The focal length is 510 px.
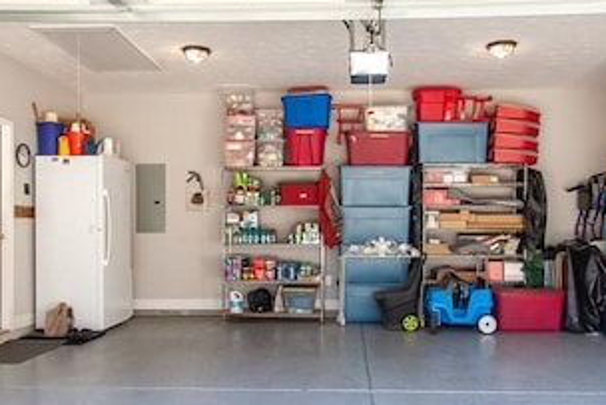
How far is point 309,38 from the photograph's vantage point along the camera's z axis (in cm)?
472

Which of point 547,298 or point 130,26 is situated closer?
point 130,26

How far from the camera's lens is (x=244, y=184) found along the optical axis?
6.32 metres

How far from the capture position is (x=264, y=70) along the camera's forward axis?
5719 millimetres

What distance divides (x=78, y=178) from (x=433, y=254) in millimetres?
3997

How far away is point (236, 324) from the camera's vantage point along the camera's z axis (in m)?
6.03

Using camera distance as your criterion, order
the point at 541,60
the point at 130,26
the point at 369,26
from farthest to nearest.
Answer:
the point at 541,60 → the point at 130,26 → the point at 369,26

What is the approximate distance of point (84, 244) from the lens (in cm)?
541

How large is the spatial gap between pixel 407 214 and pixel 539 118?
1.97 m

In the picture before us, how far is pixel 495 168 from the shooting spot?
6.25m

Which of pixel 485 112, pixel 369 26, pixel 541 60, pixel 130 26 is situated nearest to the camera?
pixel 369 26

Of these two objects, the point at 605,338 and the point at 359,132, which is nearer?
the point at 605,338

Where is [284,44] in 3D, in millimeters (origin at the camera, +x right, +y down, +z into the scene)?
(-170, -1462, 4882)

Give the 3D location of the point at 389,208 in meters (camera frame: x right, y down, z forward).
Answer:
(1.03, 0.08, 6.03)

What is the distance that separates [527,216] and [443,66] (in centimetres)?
201

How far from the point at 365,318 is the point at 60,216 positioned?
3.55 metres

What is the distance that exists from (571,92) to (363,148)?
275 centimetres

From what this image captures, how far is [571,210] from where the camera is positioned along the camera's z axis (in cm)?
632

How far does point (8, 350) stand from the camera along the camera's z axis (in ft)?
15.7

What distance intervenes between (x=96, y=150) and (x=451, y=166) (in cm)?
406

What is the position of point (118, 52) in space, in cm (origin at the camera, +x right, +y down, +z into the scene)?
(-178, -143, 507)

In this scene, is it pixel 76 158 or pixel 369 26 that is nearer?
pixel 369 26

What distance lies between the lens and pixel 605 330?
538 cm
